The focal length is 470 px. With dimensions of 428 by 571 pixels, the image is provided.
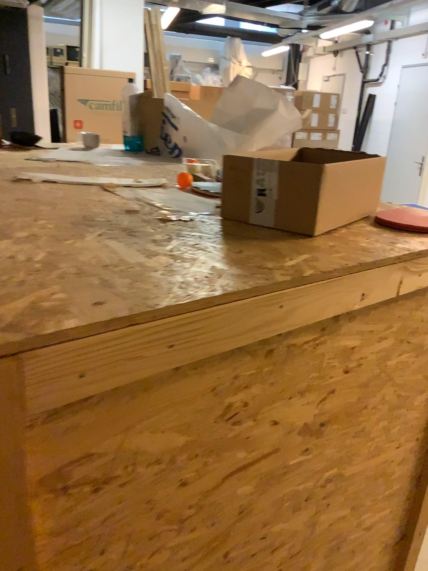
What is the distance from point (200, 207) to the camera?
0.98 metres

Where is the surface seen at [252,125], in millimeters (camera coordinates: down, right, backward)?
(-644, 162, -1982)

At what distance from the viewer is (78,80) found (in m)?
4.02

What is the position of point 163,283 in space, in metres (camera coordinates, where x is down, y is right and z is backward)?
(0.00, -0.06, -0.55)

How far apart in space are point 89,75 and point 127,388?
4.09 m

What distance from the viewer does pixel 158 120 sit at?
2254mm

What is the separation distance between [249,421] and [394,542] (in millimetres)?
802

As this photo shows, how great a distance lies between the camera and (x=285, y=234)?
81cm

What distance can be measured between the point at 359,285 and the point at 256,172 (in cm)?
28

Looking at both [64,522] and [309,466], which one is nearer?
[64,522]

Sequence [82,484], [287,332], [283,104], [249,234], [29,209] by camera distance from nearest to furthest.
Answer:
[82,484] < [287,332] < [249,234] < [29,209] < [283,104]

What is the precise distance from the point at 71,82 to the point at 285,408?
157 inches

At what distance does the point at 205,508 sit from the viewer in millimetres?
675

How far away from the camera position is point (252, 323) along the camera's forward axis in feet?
1.90

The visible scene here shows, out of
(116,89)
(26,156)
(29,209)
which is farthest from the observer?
(116,89)

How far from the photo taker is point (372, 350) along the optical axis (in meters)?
0.82

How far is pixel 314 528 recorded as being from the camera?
90 cm

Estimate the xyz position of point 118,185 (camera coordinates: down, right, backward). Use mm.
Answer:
(-233, -235, -1177)

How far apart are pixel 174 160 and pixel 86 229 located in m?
1.32

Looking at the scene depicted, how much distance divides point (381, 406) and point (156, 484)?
0.51m

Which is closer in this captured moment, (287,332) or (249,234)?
(287,332)

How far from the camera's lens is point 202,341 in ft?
1.76

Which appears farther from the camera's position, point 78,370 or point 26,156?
point 26,156
